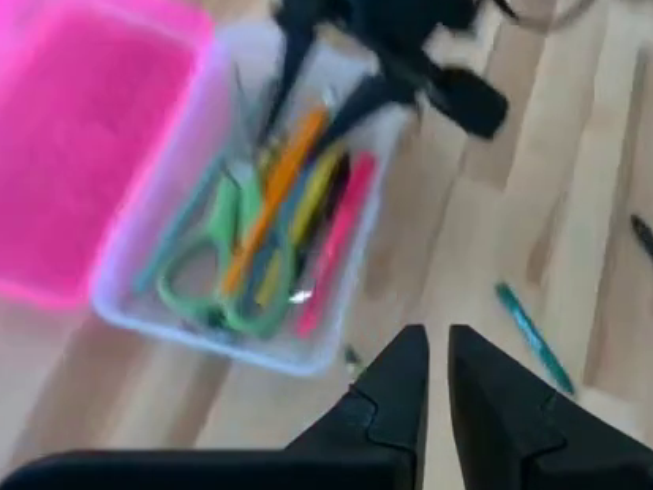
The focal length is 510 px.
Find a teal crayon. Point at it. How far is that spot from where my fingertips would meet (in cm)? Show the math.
Where the fingertips would meet: at (443, 353), depth ≈ 11.0 cm
Teal crayon: at (503, 290), depth ≈ 37.1 cm
Ahead = object depth - fingertip depth = 37.1 - 11.0 = 26.1 cm
Right of the fingertips ≈ 6.8 cm
Down from the fingertips ≈ 0.0 cm
Distance = √(ahead² + right² + down²) = √(26.1² + 6.8² + 0.0²) = 27.0 cm
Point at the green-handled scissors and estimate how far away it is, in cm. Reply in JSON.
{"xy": [211, 309], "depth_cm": 30.5}
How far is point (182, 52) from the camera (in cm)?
37.0
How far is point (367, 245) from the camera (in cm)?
35.9
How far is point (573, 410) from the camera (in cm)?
6.9
